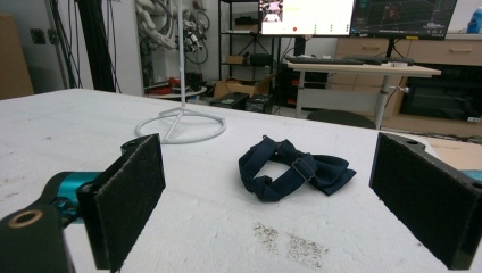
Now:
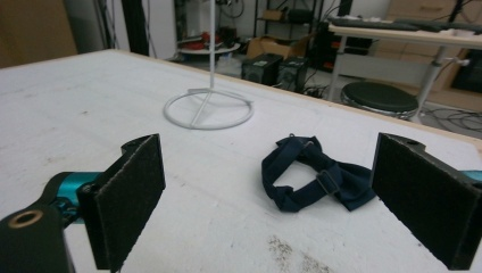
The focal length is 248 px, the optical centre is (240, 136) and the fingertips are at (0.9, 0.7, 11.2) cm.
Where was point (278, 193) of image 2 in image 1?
[257, 182]
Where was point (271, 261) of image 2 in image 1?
[257, 244]
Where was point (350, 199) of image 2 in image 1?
[327, 185]
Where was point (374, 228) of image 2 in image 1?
[353, 206]
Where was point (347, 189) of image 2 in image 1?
[322, 176]
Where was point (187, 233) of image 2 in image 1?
[167, 230]
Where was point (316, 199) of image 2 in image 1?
[295, 187]
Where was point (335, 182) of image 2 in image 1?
[311, 168]
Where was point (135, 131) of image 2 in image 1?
[106, 149]
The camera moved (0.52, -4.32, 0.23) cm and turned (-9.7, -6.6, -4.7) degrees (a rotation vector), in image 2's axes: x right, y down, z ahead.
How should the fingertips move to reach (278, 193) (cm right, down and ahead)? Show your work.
Same point in image 1: (257, 182)
Lens distortion: small
Without the rotation = (257, 182) rotated by (9.7, 6.6, 4.7) degrees = (283, 142)
Parallax in y = 142 - 193 = -51 px
Pixels from centre = 142 - 136 = 6 px
Depth = (focal length * move down - pixels from centre * move ahead) / parallax = (248 * (-4.32) - 6 * 0.23) / (-51) = (-1071.36 - 1.38) / (-51) = -1072.74 / (-51) = 21.0 cm
Right of the camera = (x - centre x) * depth / focal length = (278 - 240) * 21.0 / 248 = 3.2 cm
Down from the camera = (y - centre y) * depth / focal length = (193 - 136) * 21.0 / 248 = 4.8 cm
From the fingertips = (right, down, depth) - fingertips = (3.2, 4.8, 21.0) - (0.9, 0.7, 11.2) = (2.3, 4.1, 9.8) cm
Is that point where the fingertips would close? no
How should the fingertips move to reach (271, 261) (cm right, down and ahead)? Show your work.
Same point in image 1: (257, 244)
Lens distortion: small
Without the rotation = (257, 244) rotated by (9.7, 6.6, 4.7) degrees = (277, 200)
Parallax in y = 200 - 261 = -61 px
Pixels from centre = 200 - 136 = 64 px
Depth = (focal length * move down - pixels from centre * move ahead) / parallax = (248 * (-4.32) - 64 * 0.23) / (-61) = (-1071.36 - 14.72) / (-61) = -1086.08 / (-61) = 17.8 cm
Right of the camera = (x - centre x) * depth / focal length = (271 - 240) * 17.8 / 248 = 2.2 cm
Down from the camera = (y - centre y) * depth / focal length = (261 - 136) * 17.8 / 248 = 9.0 cm
From the fingertips = (right, down, depth) - fingertips = (2.2, 9.0, 17.8) - (0.9, 0.7, 11.2) = (1.3, 8.3, 6.6) cm
Is that point where the fingertips would close? no
